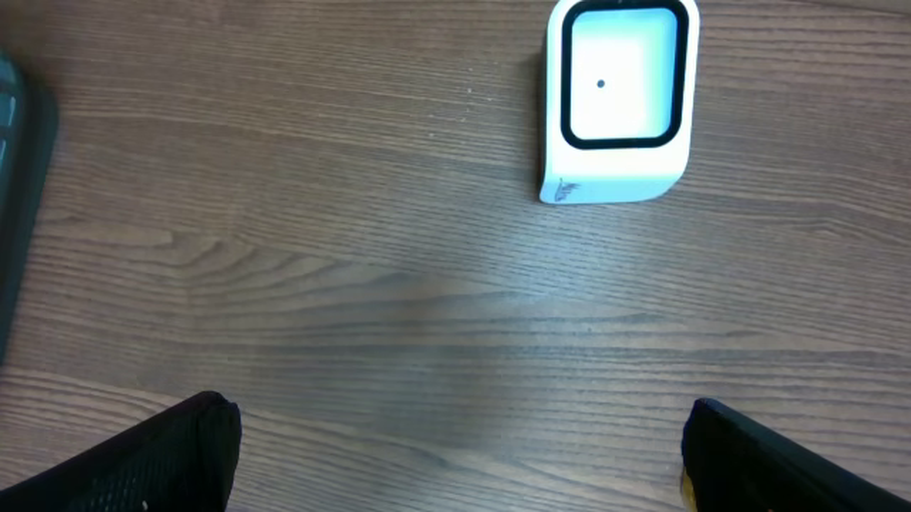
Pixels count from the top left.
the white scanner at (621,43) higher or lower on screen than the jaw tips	Higher.
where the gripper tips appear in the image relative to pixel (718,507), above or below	Above.
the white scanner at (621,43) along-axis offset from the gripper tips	22.3 centimetres.
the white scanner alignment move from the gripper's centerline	Right 9.5 centimetres / up 6.6 centimetres.
